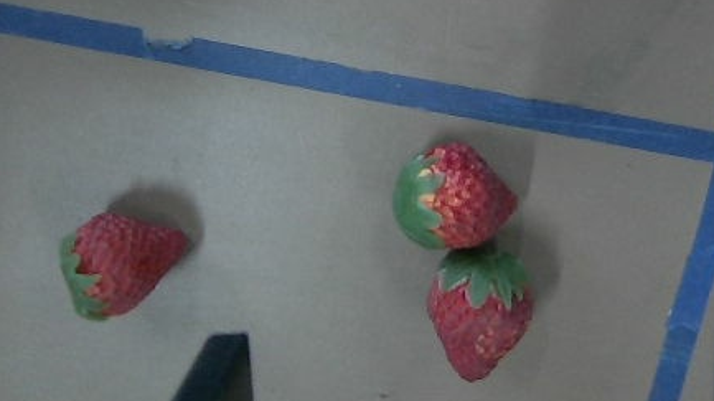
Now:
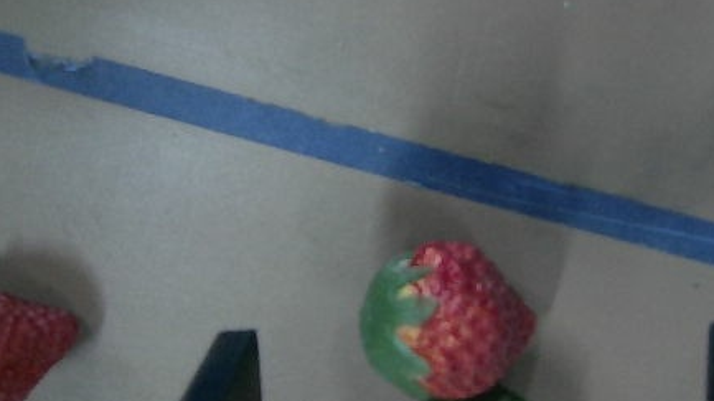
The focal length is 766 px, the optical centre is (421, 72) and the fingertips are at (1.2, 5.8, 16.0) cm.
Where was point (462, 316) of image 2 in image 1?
[462, 184]
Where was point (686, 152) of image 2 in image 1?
[610, 68]
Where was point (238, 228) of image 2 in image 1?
[300, 154]
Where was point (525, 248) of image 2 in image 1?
[505, 148]
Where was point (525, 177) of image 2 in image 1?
[500, 96]
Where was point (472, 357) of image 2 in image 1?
[471, 211]
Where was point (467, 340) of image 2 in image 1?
[467, 200]
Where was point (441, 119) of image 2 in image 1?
[438, 60]
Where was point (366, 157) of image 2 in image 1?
[388, 92]
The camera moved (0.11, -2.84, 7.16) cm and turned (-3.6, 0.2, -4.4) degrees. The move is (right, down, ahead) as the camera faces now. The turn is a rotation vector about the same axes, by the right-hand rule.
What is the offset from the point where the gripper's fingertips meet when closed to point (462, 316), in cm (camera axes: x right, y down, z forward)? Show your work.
Same point in image 1: (462, 184)
Lens distortion: small
Corrected for the turn = (462, 184) rotated by (3.6, -0.2, 4.4) degrees = (452, 138)
Disparity in y = 138 - 316 = -178 px
Pixels from centre = 138 - 72 = 66 px
Depth = (focal length * move down - pixels from centre * move ahead) / disparity = (766 * (-2.84) - 66 * 7.16) / (-178) = (-2175.44 - 472.56) / (-178) = -2648 / (-178) = 14.9 cm
Right of the camera = (x - centre x) * depth / focal length = (462 - 421) * 14.9 / 766 = 0.8 cm
Down from the camera = (y - centre y) * depth / focal length = (316 - 72) * 14.9 / 766 = 4.7 cm
From the fingertips = (right, down, depth) - fingertips = (0.8, 4.7, 14.9) - (1.2, 5.8, 16.0) = (-0.4, -1.1, -1.1) cm
Between the fingers? maybe
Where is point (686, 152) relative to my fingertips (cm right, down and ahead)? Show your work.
Same point in image 1: (610, 68)
Lens distortion: small
Corrected for the turn = (610, 68) rotated by (3.6, -0.2, 4.4) degrees = (609, 34)
Disparity in y = 34 - 152 = -118 px
Pixels from centre = 34 - 72 = -38 px
Depth = (focal length * move down - pixels from centre * move ahead) / disparity = (766 * (-2.84) - (-38) * 7.16) / (-118) = (-2175.44 - (-272.08)) / (-118) = -1903.36 / (-118) = 16.1 cm
Right of the camera = (x - centre x) * depth / focal length = (686 - 421) * 16.1 / 766 = 5.6 cm
Down from the camera = (y - centre y) * depth / focal length = (152 - 72) * 16.1 / 766 = 1.7 cm
From the fingertips = (right, down, depth) - fingertips = (5.6, 1.7, 16.1) - (1.2, 5.8, 16.0) = (4.4, -4.1, 0.1) cm
Between the fingers? no
